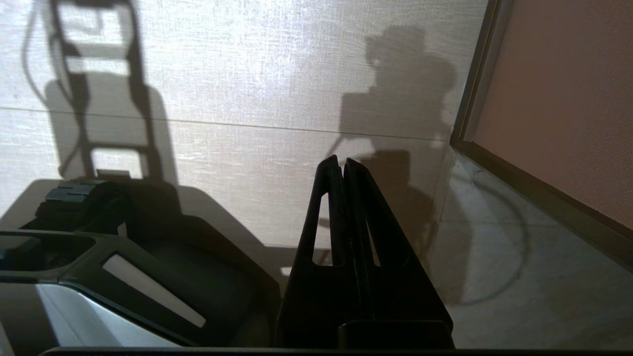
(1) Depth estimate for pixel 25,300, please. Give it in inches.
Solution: about 10.3 in
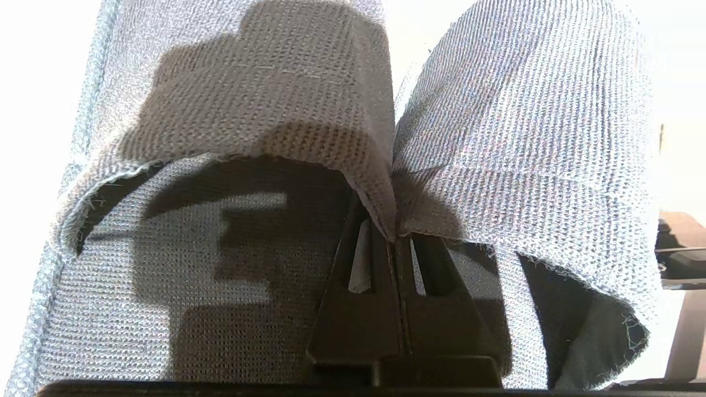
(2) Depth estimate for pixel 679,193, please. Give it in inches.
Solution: about 20.4 in
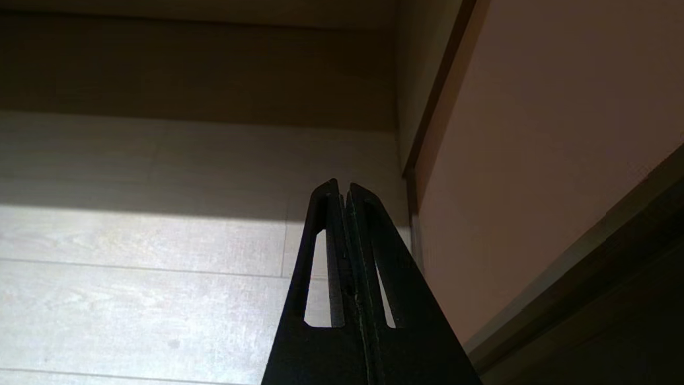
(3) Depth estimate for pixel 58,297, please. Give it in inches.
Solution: about 28.7 in
